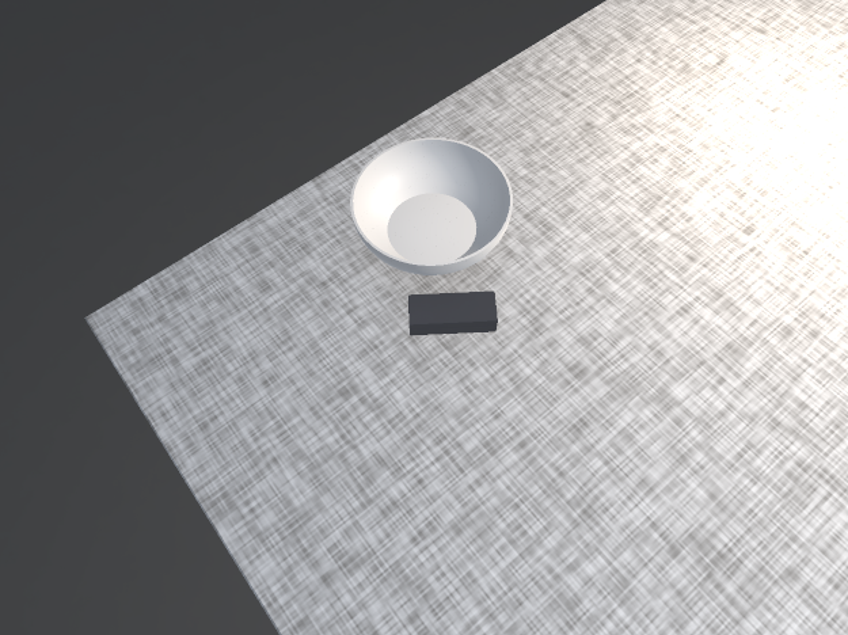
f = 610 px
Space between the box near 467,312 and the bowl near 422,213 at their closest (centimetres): 2.0 centimeters
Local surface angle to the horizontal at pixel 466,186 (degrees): 42°
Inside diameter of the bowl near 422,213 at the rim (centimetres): 17.2 centimeters
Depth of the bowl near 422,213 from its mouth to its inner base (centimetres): 5.4 centimeters
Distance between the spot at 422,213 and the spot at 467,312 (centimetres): 15.6 centimeters
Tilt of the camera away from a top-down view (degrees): 29°
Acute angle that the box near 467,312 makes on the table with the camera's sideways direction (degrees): 2°
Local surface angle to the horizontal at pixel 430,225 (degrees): 0°
